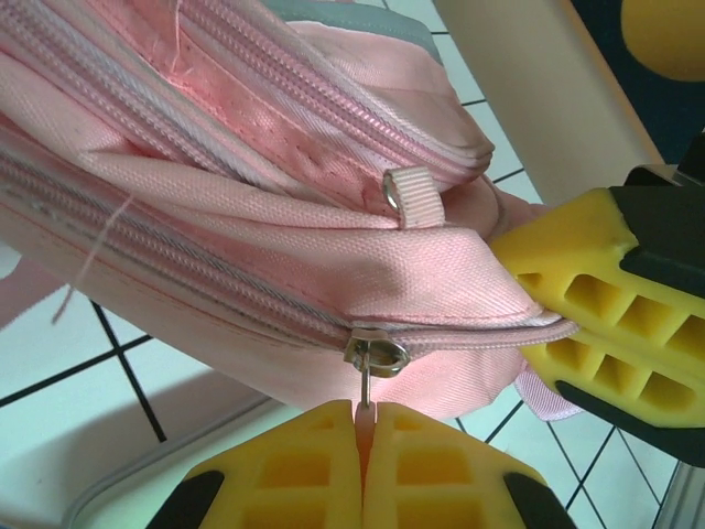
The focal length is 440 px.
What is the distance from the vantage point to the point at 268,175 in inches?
3.72

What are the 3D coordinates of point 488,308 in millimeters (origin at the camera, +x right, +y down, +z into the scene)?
(31, 9, 99)

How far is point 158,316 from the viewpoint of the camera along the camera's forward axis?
3.98 inches

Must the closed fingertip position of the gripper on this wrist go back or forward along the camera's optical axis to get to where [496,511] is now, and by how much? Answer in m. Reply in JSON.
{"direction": "back", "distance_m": 0.039}

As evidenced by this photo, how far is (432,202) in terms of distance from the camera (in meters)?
0.087

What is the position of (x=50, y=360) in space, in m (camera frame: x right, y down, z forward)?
(-0.158, 0.049, 0.226)

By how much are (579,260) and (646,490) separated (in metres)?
0.512

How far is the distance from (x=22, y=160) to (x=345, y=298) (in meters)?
0.073

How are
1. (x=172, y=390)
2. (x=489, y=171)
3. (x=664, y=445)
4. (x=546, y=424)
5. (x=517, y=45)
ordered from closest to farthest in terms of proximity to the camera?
(x=664, y=445) → (x=172, y=390) → (x=546, y=424) → (x=489, y=171) → (x=517, y=45)

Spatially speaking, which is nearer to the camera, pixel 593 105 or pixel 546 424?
pixel 546 424

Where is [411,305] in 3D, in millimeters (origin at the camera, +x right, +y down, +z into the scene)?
(13, 8, 90)

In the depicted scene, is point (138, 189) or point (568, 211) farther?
point (568, 211)

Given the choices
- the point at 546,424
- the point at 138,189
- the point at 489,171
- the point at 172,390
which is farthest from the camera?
the point at 489,171

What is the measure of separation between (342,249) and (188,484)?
49 mm

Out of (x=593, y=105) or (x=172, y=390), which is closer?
(x=172, y=390)

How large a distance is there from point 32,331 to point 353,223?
22.2 cm

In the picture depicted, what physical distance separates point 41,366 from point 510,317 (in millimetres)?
236

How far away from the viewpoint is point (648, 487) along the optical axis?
0.471 meters

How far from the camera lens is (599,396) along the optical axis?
116 mm

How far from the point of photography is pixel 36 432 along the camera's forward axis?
0.704ft

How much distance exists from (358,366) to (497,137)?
20.33 inches

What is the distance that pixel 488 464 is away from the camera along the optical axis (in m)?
0.066

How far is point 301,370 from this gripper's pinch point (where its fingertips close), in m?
0.018

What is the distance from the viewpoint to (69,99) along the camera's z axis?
87 millimetres

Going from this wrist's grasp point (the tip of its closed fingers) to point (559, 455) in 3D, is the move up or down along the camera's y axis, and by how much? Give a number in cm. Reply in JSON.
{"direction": "down", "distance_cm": 14.5}

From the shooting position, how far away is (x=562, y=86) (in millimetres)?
554

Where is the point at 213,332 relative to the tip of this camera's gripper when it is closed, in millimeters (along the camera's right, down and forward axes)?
(-33, -19, 6)
